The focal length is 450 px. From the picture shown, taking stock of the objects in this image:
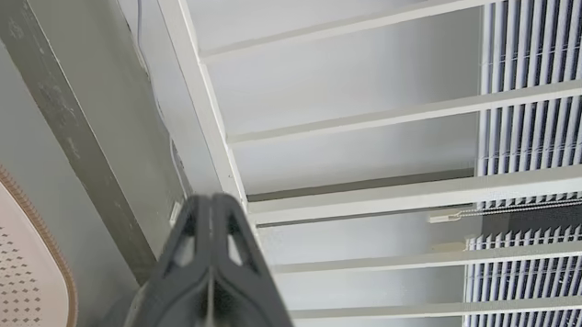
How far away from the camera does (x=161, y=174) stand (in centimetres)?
99.7

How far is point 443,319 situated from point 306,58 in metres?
0.813

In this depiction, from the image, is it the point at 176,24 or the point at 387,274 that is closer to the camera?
the point at 176,24

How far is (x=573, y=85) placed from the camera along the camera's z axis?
0.876 metres

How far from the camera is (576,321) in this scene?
1272 millimetres

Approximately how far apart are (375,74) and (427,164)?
0.270 m

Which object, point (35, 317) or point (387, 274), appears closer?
point (35, 317)

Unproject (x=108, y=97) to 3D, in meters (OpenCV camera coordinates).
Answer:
(-0.340, -0.126, 0.804)

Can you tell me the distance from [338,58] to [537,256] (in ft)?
2.080

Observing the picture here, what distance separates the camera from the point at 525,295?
1221 mm

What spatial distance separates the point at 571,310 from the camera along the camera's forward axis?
4.100 ft

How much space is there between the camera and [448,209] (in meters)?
1.114

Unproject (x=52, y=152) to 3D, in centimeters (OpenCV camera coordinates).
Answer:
(-40.6, -2.1, 71.5)

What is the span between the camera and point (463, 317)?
1285 mm

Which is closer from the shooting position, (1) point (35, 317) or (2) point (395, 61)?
(1) point (35, 317)

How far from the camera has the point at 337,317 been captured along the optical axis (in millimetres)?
1245

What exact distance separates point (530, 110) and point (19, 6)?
897 mm

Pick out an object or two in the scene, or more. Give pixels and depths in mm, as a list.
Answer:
- laundry basket (10, 272): 492 mm
